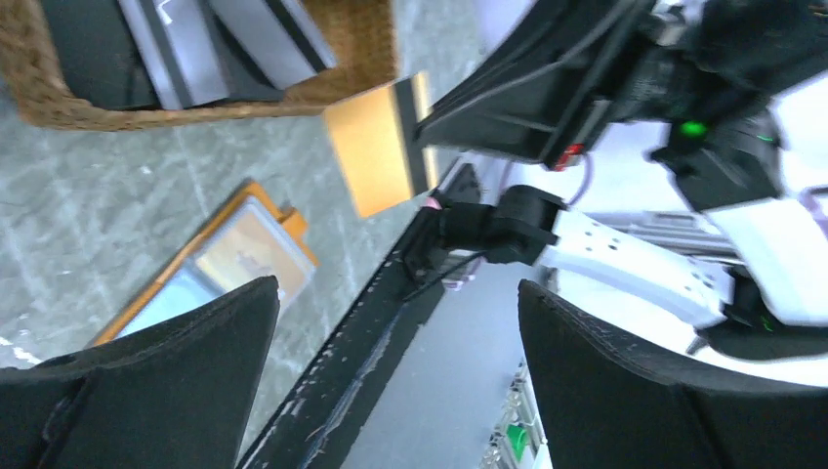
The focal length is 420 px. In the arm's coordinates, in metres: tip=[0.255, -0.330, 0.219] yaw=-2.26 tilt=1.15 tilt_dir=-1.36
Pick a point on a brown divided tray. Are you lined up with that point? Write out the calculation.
Brown divided tray: pixel (354, 21)
Going straight down, the gripper lands at: (141, 243)
Error right in the picture ≈ 0.175 m
Error up in the picture ≈ 0.190 m
Picture right, in the arm's axes = (cos(yaw), sin(yaw)) = (cos(-2.26), sin(-2.26)) = (-0.636, -0.772)
Picture up, in the arm's axes = (-sin(yaw), cos(yaw)) = (0.772, -0.636)
Move = error right * picture right + error up * picture up = 0.175 * (-0.636, -0.772) + 0.190 * (0.772, -0.636) = (0.035, -0.256) m
New position = tip + move = (0.255, -0.330) + (0.035, -0.256) = (0.290, -0.586) m
Distance to move = sqrt(0.035^2 + (-0.256)^2) = 0.258 m
Lined up (within 0.02 m)? 0.258 >= 0.02, so no
